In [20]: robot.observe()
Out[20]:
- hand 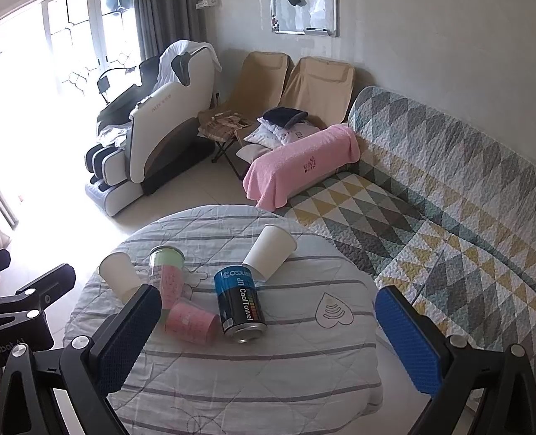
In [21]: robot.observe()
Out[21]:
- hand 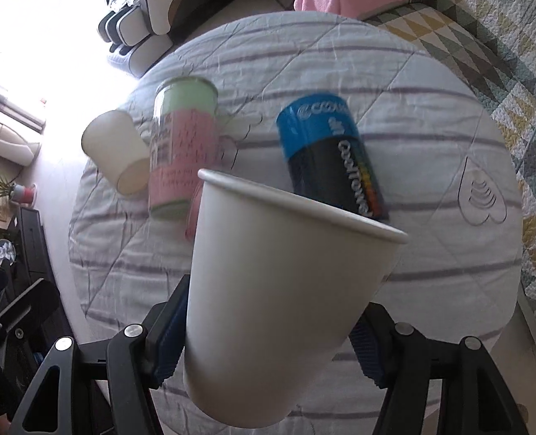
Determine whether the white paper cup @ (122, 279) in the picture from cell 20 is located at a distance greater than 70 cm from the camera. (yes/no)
No

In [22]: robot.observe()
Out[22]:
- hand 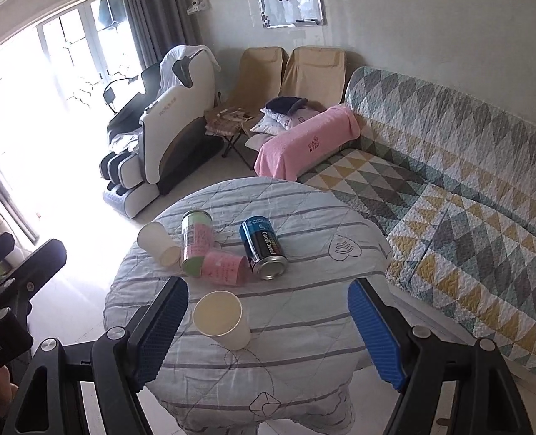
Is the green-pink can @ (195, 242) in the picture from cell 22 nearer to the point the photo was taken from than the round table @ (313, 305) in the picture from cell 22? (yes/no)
No

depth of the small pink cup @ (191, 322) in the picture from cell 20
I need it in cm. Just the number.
33.6

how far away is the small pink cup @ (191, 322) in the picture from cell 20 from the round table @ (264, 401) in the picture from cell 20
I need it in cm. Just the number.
15.5

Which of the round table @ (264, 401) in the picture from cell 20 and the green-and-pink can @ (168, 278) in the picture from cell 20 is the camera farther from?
green-and-pink can

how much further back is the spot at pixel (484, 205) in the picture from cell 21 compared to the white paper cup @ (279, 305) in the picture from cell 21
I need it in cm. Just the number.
10.9

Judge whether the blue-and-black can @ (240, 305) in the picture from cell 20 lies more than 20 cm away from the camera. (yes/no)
Yes

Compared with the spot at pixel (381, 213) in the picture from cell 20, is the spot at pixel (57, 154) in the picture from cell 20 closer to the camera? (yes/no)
No

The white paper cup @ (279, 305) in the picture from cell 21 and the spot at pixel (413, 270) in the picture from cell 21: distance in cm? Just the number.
16.8

